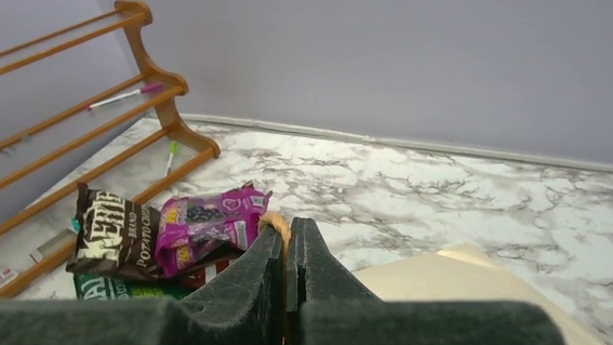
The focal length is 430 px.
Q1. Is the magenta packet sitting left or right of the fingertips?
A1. left

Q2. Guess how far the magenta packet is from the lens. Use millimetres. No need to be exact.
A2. about 555 millimetres

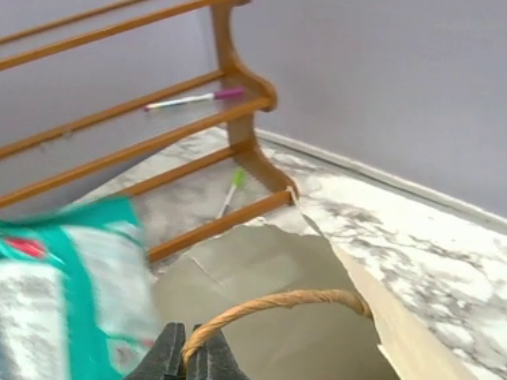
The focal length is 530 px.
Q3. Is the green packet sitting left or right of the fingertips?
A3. left

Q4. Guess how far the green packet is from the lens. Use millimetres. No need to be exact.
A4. about 210 millimetres

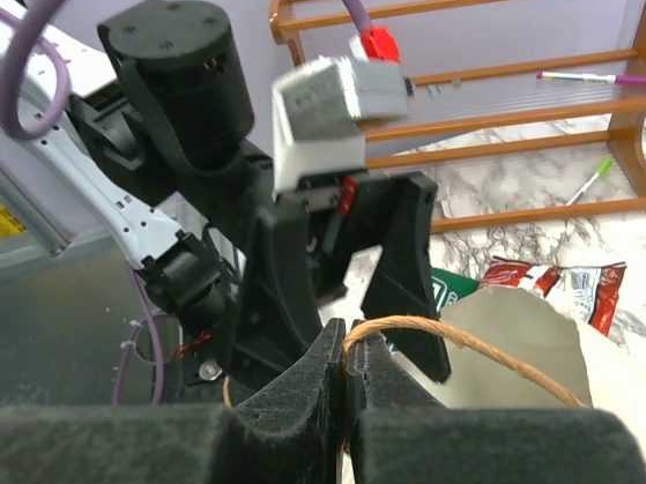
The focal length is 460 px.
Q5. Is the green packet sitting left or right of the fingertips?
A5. right

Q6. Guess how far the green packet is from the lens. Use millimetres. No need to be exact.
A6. about 562 millimetres

